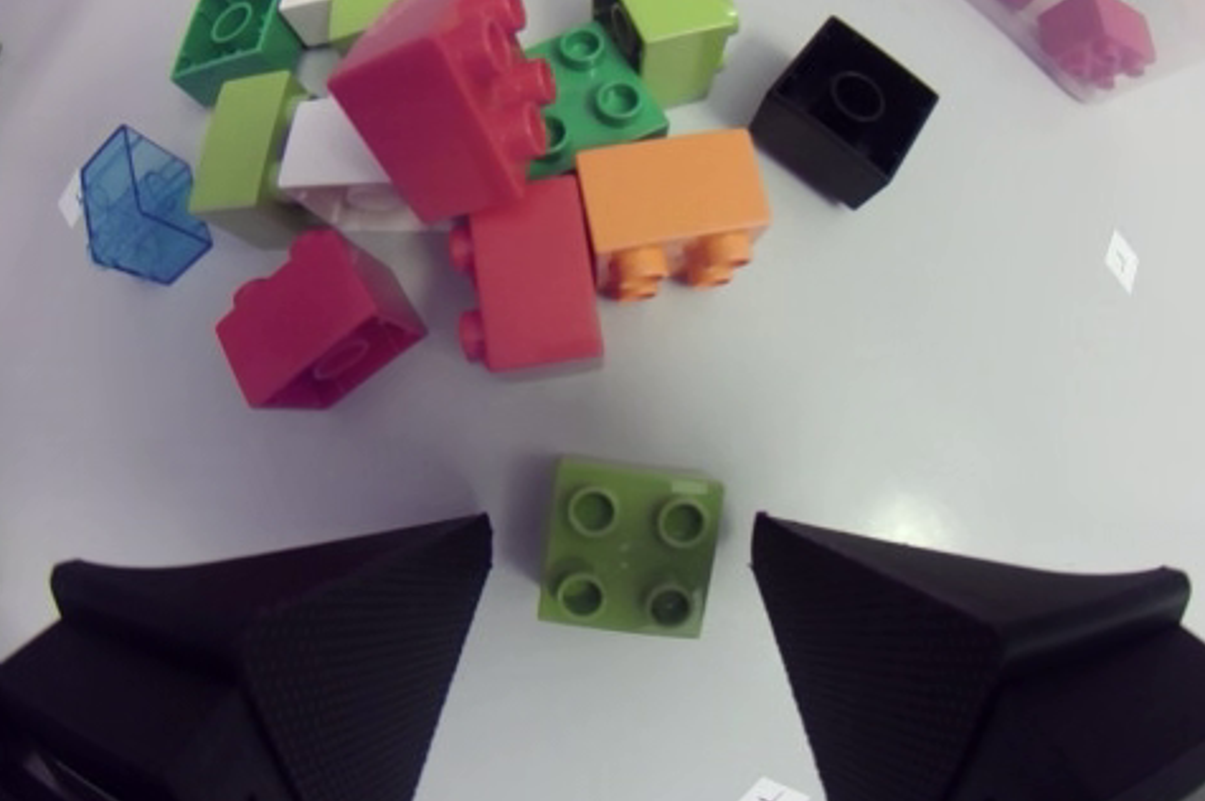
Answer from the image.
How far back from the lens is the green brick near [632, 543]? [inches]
The green brick near [632, 543] sits about 4.0 in away.
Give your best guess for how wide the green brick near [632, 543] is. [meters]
0.031 m or so.
